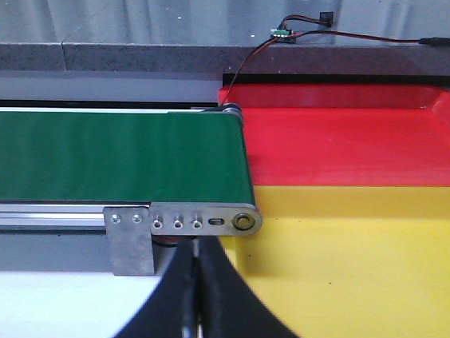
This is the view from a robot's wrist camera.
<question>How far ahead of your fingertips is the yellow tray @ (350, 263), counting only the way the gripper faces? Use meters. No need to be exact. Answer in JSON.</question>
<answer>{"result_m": 0.18}</answer>
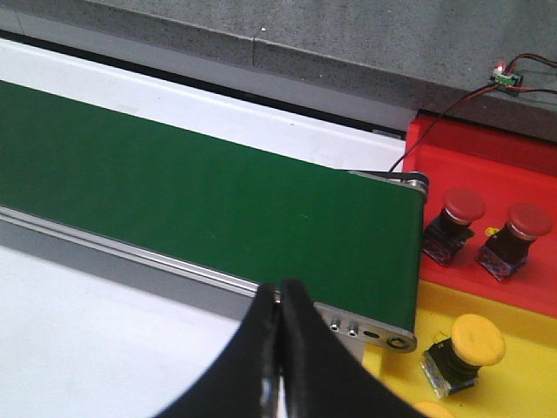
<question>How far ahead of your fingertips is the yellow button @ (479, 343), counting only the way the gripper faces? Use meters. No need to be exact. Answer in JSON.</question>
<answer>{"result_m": 0.15}</answer>
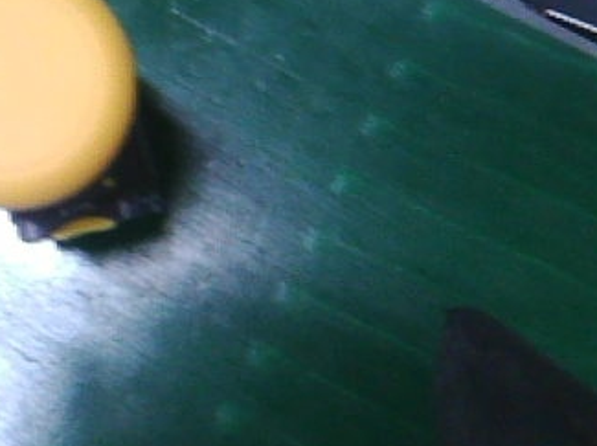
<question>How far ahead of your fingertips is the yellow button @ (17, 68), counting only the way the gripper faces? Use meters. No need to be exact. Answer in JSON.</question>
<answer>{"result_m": 0.03}</answer>
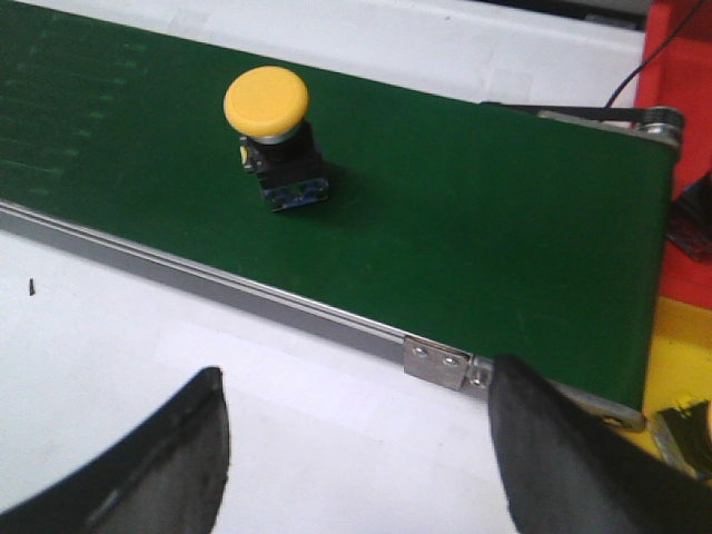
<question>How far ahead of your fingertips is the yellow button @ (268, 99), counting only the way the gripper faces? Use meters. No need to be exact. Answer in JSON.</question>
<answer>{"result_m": 0.14}</answer>
